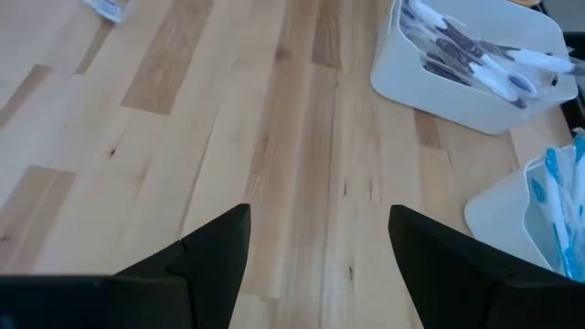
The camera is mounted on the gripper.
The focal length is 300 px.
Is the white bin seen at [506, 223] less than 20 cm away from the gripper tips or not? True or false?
false
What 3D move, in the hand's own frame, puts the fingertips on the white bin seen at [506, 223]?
18.5 cm right / 8.8 cm down / 13.8 cm forward
